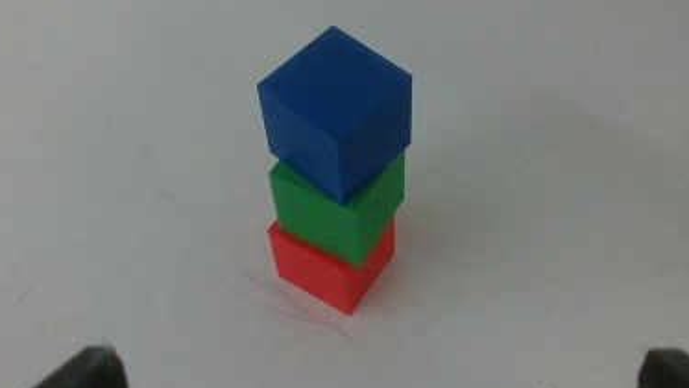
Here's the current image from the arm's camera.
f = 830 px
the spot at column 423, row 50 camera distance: 58 cm
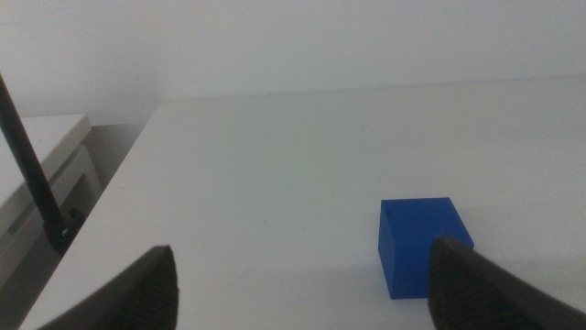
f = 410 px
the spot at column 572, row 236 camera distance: 34 cm
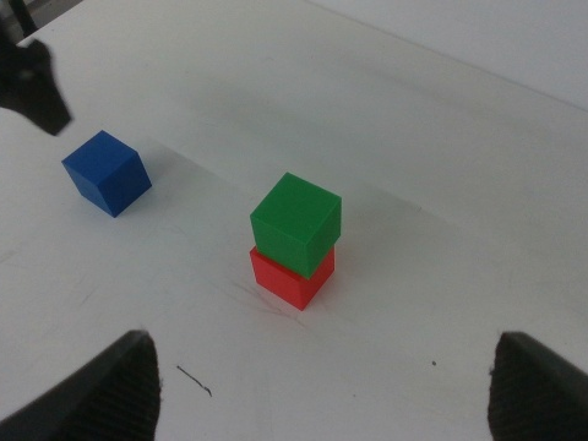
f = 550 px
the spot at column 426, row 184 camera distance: 55 cm
